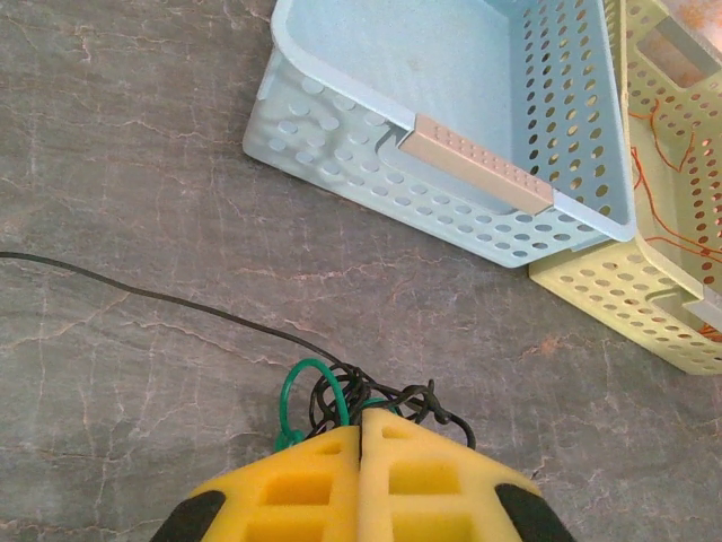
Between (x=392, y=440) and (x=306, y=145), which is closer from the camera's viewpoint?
(x=392, y=440)

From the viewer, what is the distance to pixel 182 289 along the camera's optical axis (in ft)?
0.65

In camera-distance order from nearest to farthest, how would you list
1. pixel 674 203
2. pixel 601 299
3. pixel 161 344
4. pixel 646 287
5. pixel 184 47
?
pixel 161 344, pixel 184 47, pixel 646 287, pixel 601 299, pixel 674 203

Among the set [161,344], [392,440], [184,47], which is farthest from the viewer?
[184,47]

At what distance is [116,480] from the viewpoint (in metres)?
0.16

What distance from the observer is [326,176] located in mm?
233

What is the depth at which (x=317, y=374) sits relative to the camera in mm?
215

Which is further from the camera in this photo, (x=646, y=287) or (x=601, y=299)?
(x=601, y=299)

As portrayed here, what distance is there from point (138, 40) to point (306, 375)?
19.2 cm

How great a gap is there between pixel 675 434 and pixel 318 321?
0.30 m

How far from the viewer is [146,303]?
7.43 inches

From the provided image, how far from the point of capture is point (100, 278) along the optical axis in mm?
183

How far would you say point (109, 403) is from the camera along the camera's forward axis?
0.17 metres

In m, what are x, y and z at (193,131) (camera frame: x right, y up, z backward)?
(-0.083, 0.072, -0.225)

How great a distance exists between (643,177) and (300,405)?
41.7 centimetres

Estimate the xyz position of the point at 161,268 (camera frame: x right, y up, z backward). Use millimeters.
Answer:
(-86, 2, -196)

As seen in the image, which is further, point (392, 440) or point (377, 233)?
point (377, 233)

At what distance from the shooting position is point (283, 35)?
0.16 m

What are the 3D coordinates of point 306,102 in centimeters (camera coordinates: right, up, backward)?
(-2.0, 7.0, -18.2)

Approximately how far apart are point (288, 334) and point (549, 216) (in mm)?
144

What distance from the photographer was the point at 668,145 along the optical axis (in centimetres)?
48.0

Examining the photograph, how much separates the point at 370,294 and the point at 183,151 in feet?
0.40

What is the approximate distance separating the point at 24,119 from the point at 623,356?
397 millimetres
